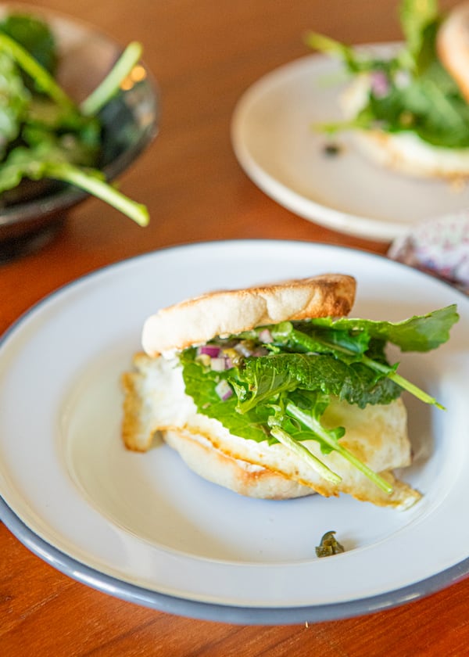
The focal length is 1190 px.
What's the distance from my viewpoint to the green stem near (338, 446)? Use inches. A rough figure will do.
about 19 inches
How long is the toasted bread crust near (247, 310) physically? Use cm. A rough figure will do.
about 9 centimetres
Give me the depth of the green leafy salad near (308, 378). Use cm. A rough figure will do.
about 50 centimetres
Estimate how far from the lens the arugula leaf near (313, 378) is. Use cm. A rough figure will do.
about 50 centimetres
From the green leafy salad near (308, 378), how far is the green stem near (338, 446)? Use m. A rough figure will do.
about 0.03 metres
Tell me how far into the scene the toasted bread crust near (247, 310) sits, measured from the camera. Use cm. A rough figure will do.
about 49 centimetres
